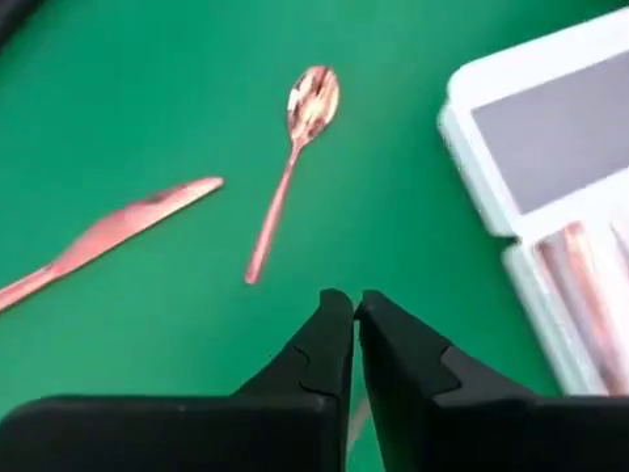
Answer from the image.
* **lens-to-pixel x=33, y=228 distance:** 268 millimeters
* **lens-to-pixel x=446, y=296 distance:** 304 millimeters
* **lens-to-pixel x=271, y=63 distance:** 317 millimeters
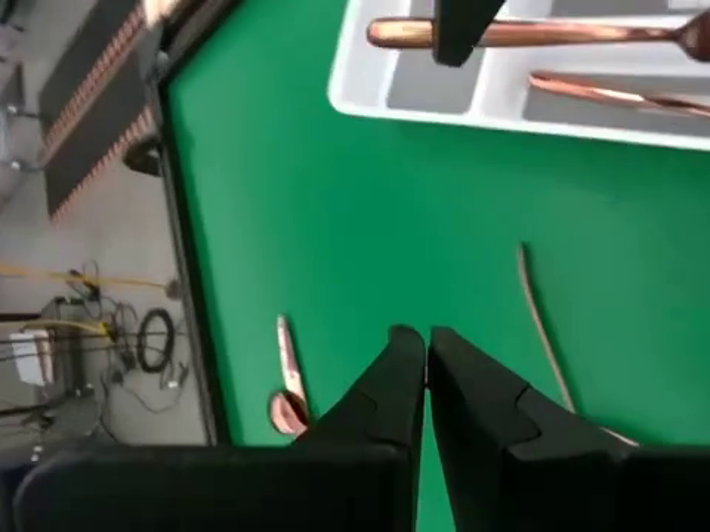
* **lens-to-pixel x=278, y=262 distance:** 457 millimeters
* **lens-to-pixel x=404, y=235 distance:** 366 millimeters
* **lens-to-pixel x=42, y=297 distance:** 2879 millimeters
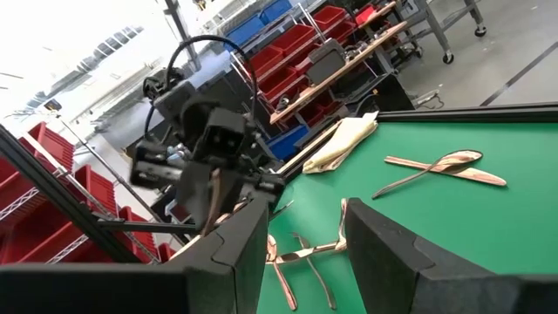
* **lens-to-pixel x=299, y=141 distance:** 2615 millimeters
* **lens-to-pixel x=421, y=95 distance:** 3100 millimeters
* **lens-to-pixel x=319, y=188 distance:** 608 millimeters
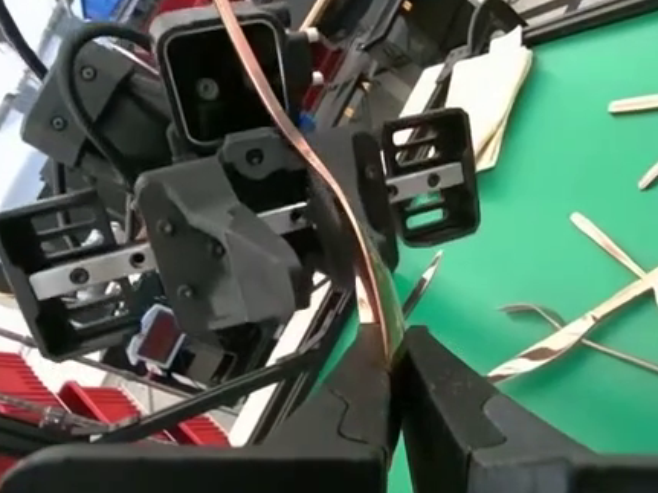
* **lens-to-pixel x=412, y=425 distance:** 85 millimeters
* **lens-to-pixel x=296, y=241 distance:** 198 millimeters
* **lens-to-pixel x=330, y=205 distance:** 158 millimeters
